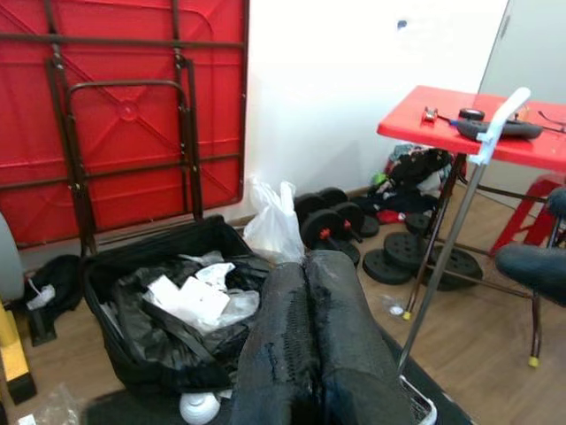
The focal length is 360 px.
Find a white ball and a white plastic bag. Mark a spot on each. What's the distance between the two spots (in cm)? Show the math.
White ball: pixel (199, 409), depth: about 92.6 cm
White plastic bag: pixel (271, 234), depth: about 153.0 cm
Difference in the image plane: about 44.4 cm
Depth difference = 153.0 - 92.6 = 60.4 cm
Distance = sqrt(difference in the image plane^2 + depth difference^2) = sqrt(44.4^2 + 60.4^2) = 75.0 cm
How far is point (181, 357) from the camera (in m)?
0.881
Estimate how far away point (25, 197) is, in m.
1.109
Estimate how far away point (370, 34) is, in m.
1.689
